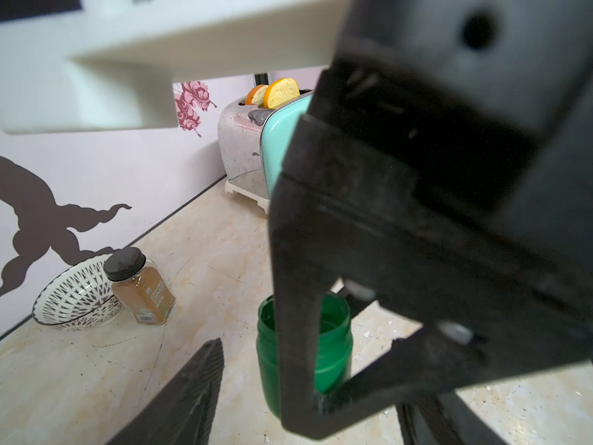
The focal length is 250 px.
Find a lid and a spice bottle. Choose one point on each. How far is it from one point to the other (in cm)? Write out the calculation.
Lid: pixel (123, 264), depth ≈ 30.6 cm
Spice bottle: pixel (141, 289), depth ≈ 31.6 cm
Difference across the image ≈ 3.5 cm
Depth difference = 31.6 - 30.6 = 1.0 cm
Distance = sqrt(difference across the image^2 + depth difference^2) = sqrt(3.5^2 + 1.0^2) = 3.6 cm
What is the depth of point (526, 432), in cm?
23.7
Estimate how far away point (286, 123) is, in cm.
46.7
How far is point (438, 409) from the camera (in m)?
0.070
